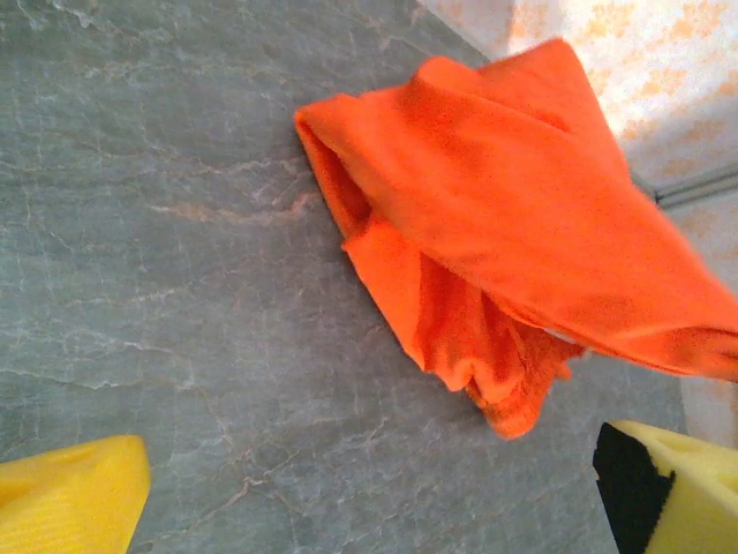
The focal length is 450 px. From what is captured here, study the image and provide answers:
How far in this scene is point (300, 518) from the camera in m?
0.273

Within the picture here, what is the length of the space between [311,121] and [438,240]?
0.408 feet

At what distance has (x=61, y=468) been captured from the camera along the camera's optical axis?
7.5 cm

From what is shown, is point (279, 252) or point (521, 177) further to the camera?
point (279, 252)

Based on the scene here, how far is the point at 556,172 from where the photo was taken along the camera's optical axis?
261 millimetres

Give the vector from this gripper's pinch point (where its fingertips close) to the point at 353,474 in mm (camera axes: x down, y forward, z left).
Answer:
(96, 208, 8)

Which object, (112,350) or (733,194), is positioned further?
(733,194)

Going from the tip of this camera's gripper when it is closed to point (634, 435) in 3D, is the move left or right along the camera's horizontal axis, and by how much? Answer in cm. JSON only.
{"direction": "right", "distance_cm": 4.8}

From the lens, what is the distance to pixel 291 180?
32.2 cm

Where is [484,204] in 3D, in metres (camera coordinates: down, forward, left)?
(-0.043, 0.263, -0.071)

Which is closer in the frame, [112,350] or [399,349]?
[112,350]

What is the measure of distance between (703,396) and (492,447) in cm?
53.4

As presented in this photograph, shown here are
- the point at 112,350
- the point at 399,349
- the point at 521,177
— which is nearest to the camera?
the point at 112,350

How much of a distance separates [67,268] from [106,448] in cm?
18.1

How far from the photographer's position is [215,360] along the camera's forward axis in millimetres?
263

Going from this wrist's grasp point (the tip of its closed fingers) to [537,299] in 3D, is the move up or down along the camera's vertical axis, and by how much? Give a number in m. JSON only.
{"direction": "up", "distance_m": 0.023}

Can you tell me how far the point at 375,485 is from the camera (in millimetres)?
310

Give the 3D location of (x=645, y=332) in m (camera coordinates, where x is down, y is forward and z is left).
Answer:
(0.027, 0.224, -0.140)

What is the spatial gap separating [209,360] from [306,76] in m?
0.227

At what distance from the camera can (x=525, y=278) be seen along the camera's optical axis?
0.251m

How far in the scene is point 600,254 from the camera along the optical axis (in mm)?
240

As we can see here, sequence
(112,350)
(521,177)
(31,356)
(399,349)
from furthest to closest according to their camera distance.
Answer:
1. (399,349)
2. (521,177)
3. (112,350)
4. (31,356)

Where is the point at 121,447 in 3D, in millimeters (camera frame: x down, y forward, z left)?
(32, 86, 46)

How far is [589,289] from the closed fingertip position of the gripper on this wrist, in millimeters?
189

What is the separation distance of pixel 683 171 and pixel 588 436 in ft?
1.789

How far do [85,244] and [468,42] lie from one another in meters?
0.457

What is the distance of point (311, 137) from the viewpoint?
1.048 ft
